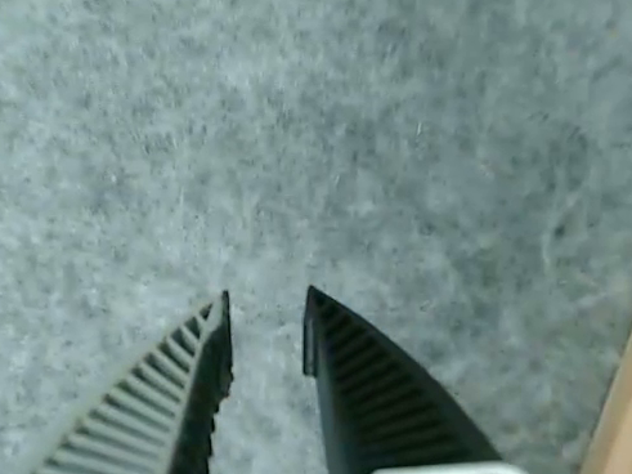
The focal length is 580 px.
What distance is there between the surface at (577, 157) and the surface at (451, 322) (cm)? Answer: About 5.2 cm, straight-line.
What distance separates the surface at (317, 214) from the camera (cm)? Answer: That's 14.6 cm.
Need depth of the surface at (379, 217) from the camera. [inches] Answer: Roughly 5.8 in from the viewpoint.
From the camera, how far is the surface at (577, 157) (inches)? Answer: Roughly 5.9 in.
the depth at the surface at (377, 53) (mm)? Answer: About 143 mm from the camera.
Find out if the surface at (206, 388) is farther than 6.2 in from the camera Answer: no
